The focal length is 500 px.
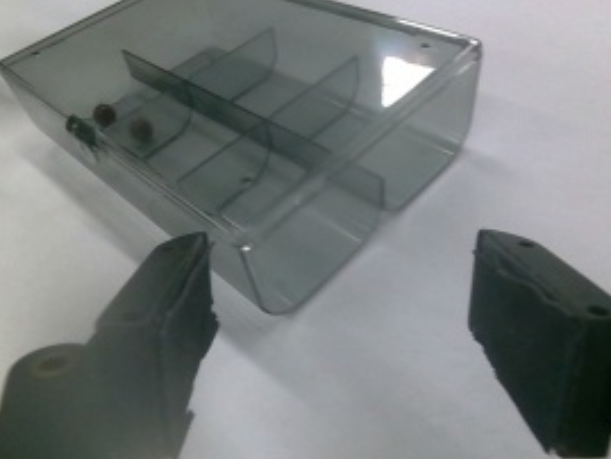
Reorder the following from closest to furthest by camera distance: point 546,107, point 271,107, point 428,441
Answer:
1. point 428,441
2. point 546,107
3. point 271,107

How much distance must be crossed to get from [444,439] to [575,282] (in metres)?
0.078

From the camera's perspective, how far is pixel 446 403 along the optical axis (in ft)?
0.470

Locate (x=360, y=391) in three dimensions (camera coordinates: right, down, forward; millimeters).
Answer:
(17, 49, 149)

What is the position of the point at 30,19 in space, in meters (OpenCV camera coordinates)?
(-0.219, -0.167, 0.390)

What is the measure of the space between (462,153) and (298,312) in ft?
0.338

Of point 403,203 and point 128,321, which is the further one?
point 403,203

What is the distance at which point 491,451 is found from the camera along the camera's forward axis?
5.24 inches

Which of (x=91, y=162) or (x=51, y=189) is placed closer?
(x=91, y=162)

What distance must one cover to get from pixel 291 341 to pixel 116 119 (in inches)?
6.67

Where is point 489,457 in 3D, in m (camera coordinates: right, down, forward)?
(0.050, 0.061, 0.132)

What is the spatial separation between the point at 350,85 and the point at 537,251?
16.7cm

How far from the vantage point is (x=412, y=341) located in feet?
0.518

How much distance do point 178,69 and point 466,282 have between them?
216 millimetres

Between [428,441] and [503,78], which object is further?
[503,78]

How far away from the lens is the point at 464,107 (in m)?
0.195

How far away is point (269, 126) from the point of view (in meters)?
0.206

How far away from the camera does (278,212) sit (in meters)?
0.141

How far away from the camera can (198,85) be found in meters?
0.242

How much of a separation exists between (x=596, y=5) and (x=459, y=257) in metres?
0.203

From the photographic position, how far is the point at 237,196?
8.24 inches

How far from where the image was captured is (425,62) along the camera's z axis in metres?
0.205

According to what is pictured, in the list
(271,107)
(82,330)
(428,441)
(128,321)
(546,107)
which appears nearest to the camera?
(128,321)
